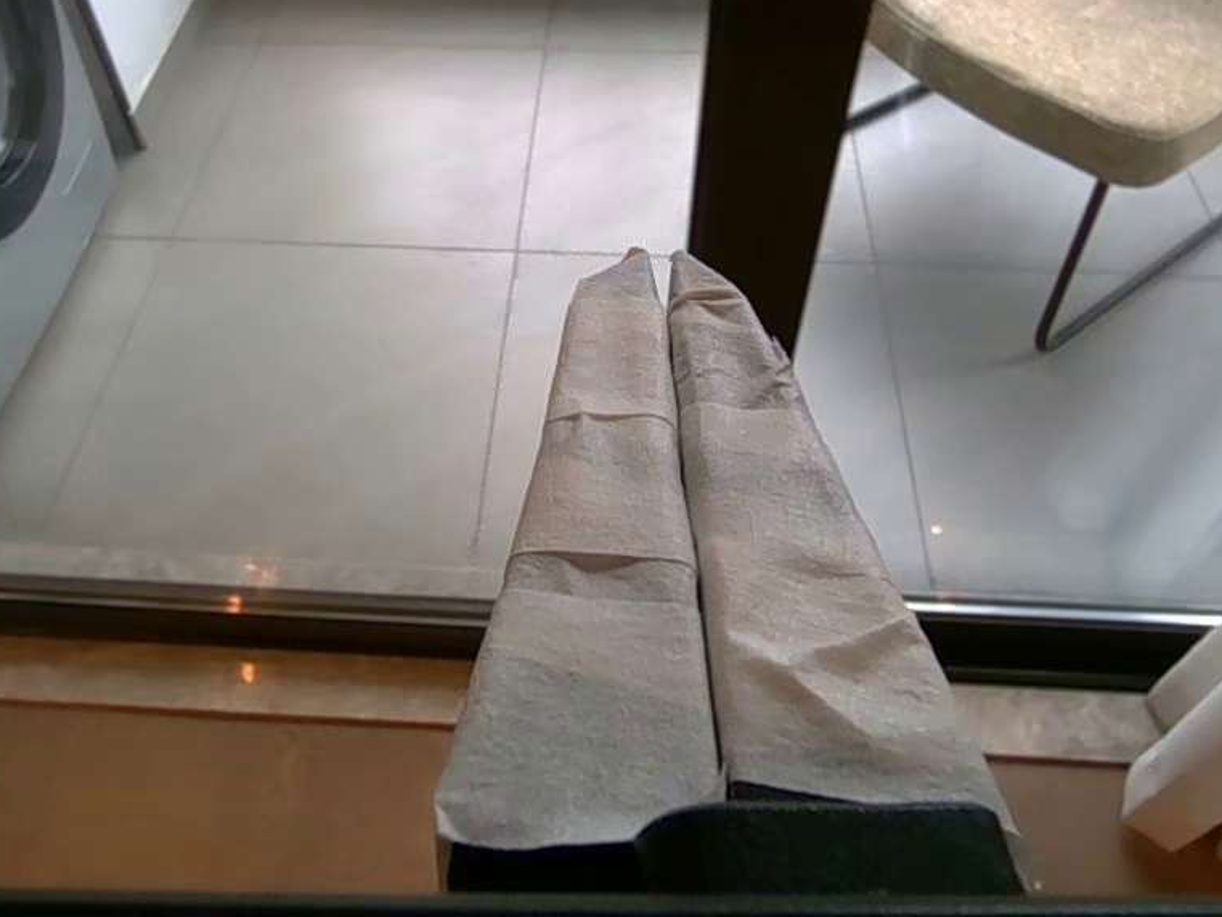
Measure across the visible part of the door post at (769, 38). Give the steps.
Actual size ≈ 9.3 cm
Edges: (709, 26), (861, 58)
Apparent size = √((861 − 709)² + (58 − 26)²) = 155 px
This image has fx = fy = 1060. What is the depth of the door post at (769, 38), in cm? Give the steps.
Distance = focal length × actual size ÷ apparent size = 1060 × 9.3 ÷ 155 = 63.6 cm
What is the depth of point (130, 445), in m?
1.411
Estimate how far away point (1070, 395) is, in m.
1.430
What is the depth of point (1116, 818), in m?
1.131
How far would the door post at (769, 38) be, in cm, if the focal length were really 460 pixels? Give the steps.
Distance = focal length × actual size ÷ apparent size = 460 × 9.3 ÷ 155 = 27.6 cm
